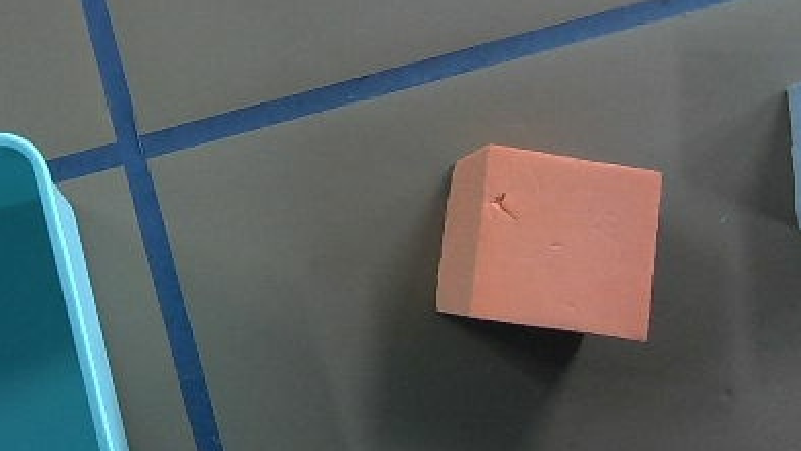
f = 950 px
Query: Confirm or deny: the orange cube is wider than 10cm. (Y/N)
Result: N.
